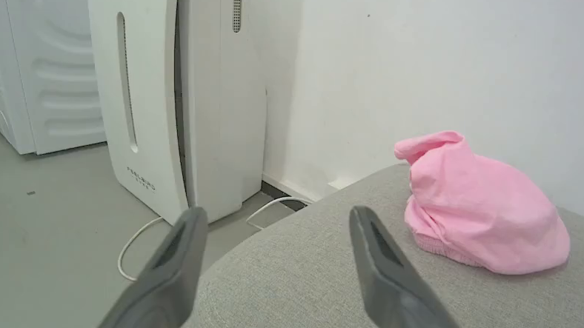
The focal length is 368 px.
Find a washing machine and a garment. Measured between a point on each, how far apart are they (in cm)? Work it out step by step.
Washing machine: pixel (19, 25), depth: about 112.7 cm
Garment: pixel (478, 210), depth: about 33.5 cm
Gap in the image plane: about 113.0 cm
Depth gap = 112.7 - 33.5 = 79.2 cm
Straight-line distance = sqrt(gap in the image plane^2 + depth gap^2) = sqrt(113.0^2 + 79.2^2) = 138.0 cm
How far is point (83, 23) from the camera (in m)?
1.244
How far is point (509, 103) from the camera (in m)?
0.681
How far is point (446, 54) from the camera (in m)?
0.738
